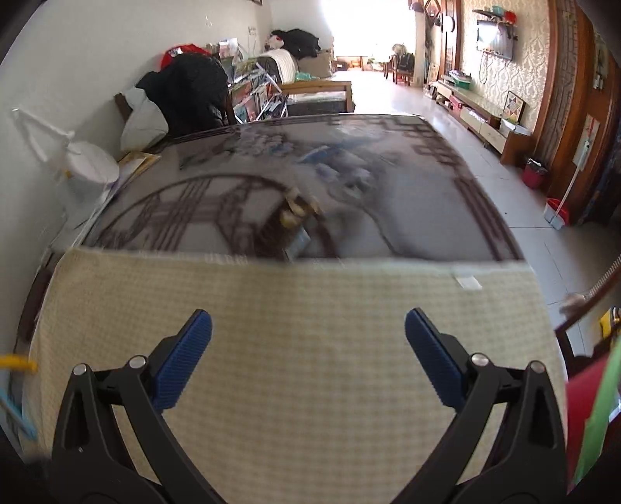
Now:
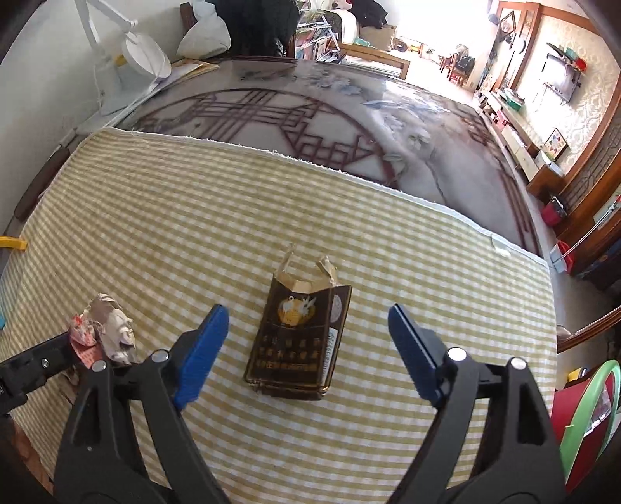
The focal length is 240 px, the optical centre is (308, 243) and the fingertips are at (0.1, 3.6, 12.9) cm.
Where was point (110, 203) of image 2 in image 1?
[92, 331]
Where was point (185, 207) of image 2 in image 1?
[150, 331]
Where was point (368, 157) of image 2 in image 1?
[302, 230]
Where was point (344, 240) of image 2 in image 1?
[286, 340]
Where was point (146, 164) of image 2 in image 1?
[114, 285]
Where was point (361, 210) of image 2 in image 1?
[299, 302]
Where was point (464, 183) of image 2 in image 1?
[413, 216]
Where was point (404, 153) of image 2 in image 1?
[341, 210]
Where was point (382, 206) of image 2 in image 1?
[321, 290]
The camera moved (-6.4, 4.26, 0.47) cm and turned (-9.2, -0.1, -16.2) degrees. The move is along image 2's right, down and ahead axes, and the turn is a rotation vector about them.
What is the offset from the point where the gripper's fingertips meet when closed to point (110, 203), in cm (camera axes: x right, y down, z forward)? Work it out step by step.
Match in image 1: (92, 331)
Lens distortion: too large to triangulate
Estimated depth: about 19.5 cm
Right of the camera: about -22.0 cm
Down from the camera: about -4.4 cm
From the fingertips = (right, down, depth) - fingertips = (-22.0, -4.4, 19.5) - (0.1, 3.6, 12.9) = (-22.1, -8.0, 6.6) cm
Would closing now pinch that exact spot? no
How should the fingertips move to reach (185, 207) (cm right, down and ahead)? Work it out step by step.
Match in image 1: (150, 331)
Lens distortion: too large to triangulate
Estimated depth: about 19.7 cm
Right of the camera: about -11.3 cm
Down from the camera: about -3.3 cm
From the fingertips = (right, down, depth) - fingertips = (-11.3, -3.3, 19.7) - (0.1, 3.6, 12.9) = (-11.4, -6.9, 6.8) cm
Would closing now pinch that exact spot? no
